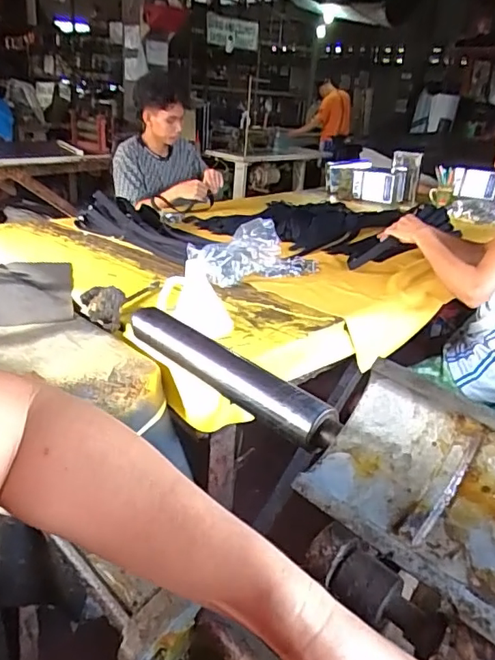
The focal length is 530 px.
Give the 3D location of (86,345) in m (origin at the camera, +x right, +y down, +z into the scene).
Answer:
(-0.310, 0.030, 1.027)

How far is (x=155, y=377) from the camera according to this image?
1.001m

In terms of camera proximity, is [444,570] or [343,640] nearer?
[343,640]

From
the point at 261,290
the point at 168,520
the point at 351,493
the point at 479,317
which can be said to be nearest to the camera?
the point at 168,520

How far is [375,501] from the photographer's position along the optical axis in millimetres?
345

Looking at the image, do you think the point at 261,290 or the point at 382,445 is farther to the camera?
the point at 261,290

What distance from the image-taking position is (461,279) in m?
1.314

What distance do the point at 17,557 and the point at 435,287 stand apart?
1254 mm

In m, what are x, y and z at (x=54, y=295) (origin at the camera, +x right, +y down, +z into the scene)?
(-0.445, -0.079, 1.232)

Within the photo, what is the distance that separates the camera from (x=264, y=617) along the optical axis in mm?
258

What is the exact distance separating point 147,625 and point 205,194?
2317mm

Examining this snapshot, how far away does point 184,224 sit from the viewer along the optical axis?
212.2 centimetres

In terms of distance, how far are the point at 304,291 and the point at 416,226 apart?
1.407 ft

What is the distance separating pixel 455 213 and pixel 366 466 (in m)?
2.530

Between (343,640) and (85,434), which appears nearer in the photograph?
(343,640)

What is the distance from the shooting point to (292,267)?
157.2 cm

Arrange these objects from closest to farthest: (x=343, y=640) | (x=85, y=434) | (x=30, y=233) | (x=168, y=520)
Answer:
(x=343, y=640)
(x=168, y=520)
(x=85, y=434)
(x=30, y=233)

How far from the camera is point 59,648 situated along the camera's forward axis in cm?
126.6

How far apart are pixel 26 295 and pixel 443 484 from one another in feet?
3.461

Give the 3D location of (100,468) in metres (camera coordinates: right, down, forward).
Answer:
(-0.082, 0.077, 0.298)

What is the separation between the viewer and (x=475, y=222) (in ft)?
8.211

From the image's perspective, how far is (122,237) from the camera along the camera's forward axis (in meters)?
1.765

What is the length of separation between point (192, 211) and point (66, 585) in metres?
1.689
